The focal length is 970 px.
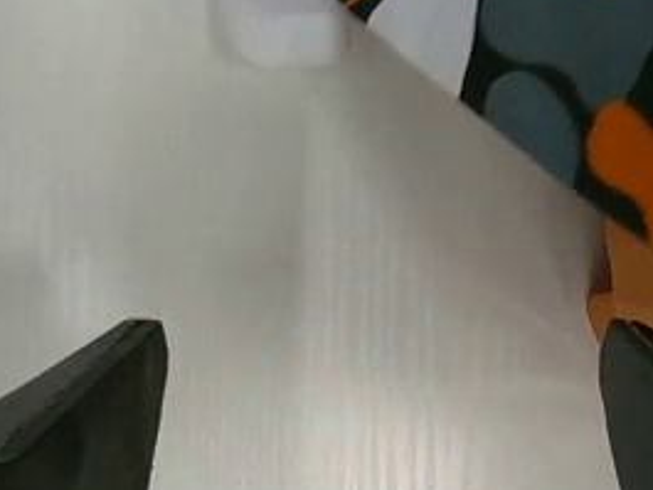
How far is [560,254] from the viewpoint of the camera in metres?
0.285

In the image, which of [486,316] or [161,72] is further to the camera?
[486,316]

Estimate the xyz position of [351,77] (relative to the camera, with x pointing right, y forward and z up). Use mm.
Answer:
(7, 258, 45)

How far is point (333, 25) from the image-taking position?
232 mm

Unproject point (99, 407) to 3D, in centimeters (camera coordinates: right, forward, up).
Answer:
(-2.8, 12.2, -2.0)

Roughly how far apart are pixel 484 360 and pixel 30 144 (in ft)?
0.444

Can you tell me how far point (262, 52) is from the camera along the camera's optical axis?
9.14 inches

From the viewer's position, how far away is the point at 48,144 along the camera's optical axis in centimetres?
23.0

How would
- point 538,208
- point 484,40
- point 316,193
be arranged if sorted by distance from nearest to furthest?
1. point 484,40
2. point 316,193
3. point 538,208

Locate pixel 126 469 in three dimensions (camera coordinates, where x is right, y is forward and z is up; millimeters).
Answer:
(-27, 135, -31)

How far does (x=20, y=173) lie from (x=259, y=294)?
65mm

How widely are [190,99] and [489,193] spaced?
0.293 feet

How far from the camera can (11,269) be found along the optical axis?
0.748ft

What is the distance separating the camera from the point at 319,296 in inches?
10.09

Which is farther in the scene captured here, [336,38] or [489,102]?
[336,38]

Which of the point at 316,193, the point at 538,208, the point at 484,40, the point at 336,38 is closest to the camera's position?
the point at 484,40

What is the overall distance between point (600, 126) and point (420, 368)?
0.113 m

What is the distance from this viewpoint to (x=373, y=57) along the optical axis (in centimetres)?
26.0

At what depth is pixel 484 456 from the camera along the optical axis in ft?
0.906

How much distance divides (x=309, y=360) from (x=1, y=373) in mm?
76

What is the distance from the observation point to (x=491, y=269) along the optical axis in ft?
0.905

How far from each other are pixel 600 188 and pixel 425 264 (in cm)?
9.8
